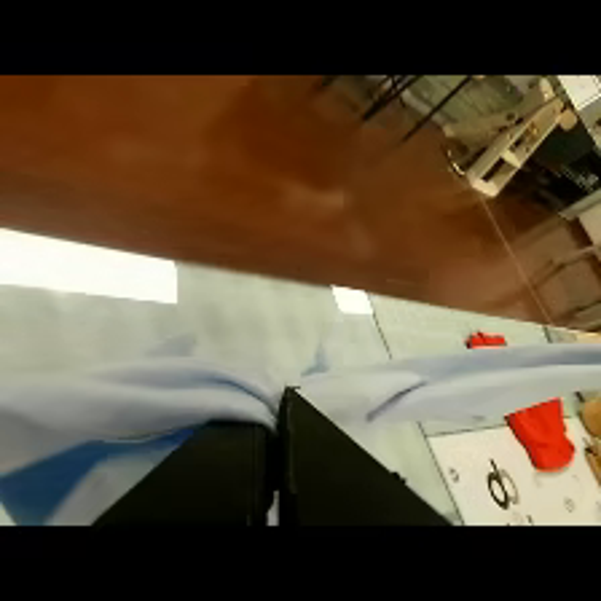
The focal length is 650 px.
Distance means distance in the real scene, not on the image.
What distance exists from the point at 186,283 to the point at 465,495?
1.897 ft

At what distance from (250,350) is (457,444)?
47.5 centimetres

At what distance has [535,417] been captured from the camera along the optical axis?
134.5cm

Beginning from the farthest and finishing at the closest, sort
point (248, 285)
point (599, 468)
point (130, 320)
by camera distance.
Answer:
point (599, 468), point (248, 285), point (130, 320)

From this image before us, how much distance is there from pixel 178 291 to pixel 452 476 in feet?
1.813

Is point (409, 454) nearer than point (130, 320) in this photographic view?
No

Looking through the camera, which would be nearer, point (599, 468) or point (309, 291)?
point (309, 291)

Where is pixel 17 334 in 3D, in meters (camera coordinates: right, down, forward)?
(-0.232, 0.020, 0.569)

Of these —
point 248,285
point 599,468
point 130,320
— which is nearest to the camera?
point 130,320

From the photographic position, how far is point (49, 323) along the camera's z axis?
599 millimetres

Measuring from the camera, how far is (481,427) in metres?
1.175

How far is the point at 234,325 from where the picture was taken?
2.601ft

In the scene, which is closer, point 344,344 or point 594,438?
point 344,344

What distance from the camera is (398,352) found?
1.073m

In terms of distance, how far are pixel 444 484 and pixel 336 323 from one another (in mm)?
298

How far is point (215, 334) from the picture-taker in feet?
2.498

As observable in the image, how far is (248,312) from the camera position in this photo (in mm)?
824

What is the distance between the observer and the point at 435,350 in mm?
1182

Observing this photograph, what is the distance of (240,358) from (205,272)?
0.381 feet

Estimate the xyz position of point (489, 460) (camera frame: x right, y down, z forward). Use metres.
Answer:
(0.370, 0.264, 1.139)

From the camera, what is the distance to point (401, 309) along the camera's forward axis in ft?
3.780

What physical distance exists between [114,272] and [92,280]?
0.032m

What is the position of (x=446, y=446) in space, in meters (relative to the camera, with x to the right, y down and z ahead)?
(0.271, 0.221, 1.049)
